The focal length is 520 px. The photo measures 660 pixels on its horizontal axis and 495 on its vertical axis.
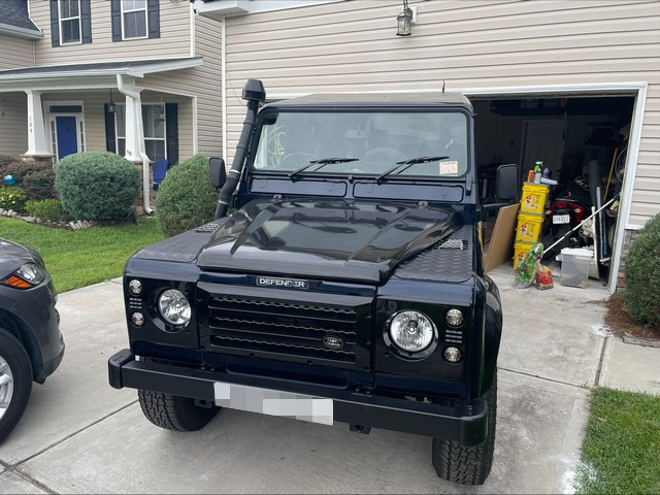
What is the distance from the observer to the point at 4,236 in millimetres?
8664

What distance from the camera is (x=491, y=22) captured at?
6637 millimetres

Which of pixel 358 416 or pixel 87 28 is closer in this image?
pixel 358 416

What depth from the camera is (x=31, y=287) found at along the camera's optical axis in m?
3.23

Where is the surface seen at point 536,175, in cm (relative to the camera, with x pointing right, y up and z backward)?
(296, 103, -745)

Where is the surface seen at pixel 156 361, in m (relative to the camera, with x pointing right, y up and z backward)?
(-0.90, -0.59, -2.69)

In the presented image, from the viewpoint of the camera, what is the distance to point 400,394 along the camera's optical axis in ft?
7.77

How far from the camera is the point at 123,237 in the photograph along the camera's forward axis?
9.02 metres

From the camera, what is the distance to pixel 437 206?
11.0 feet

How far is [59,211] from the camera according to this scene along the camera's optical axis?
395 inches

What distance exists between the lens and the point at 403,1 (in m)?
7.06

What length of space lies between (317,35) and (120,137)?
8.38m

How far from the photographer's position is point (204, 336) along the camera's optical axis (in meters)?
2.52

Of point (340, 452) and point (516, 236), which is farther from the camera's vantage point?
point (516, 236)

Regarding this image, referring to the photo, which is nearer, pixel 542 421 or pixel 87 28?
pixel 542 421

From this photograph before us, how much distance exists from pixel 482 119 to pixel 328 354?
11.3 metres

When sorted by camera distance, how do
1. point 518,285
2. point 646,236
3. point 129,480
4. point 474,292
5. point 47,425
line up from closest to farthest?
point 474,292 → point 129,480 → point 47,425 → point 646,236 → point 518,285

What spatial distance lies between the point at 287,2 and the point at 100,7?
8.52 meters

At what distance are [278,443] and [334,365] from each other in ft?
3.31

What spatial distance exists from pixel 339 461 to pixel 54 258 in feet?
20.2

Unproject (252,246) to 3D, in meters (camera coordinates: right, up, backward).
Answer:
(-0.39, 0.00, -2.63)

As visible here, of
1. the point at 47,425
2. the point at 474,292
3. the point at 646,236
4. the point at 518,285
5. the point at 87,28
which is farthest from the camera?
the point at 87,28

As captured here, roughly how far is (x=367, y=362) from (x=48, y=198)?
10942mm
